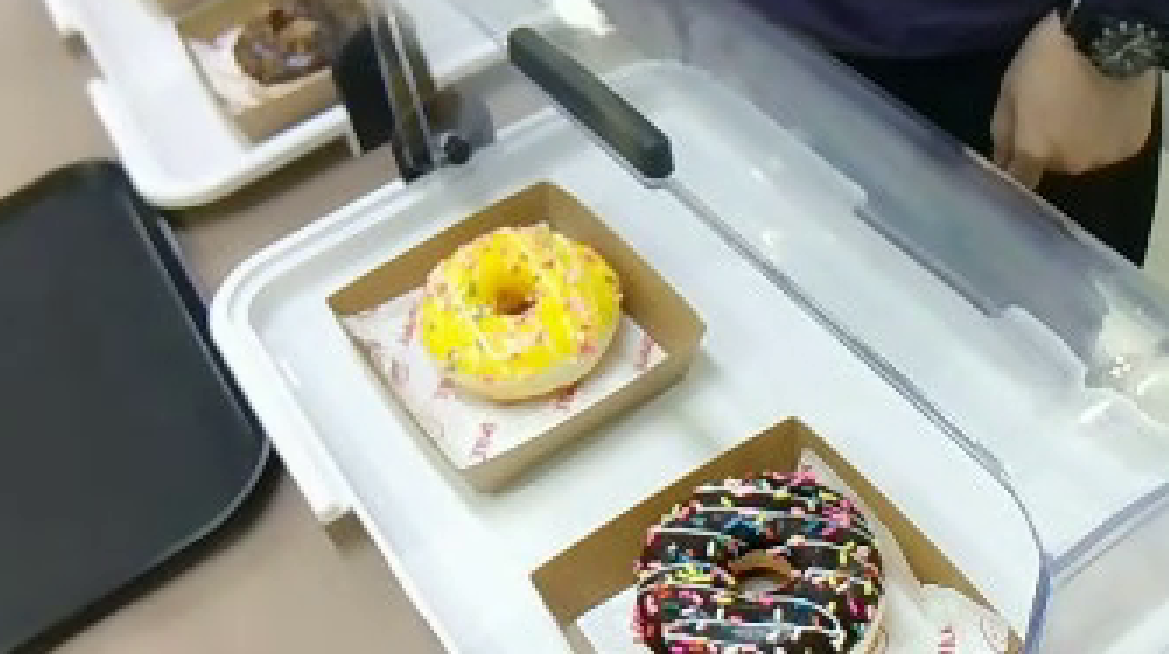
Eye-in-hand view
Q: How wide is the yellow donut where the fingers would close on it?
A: The real-world width of the yellow donut is close to 0.087 m.
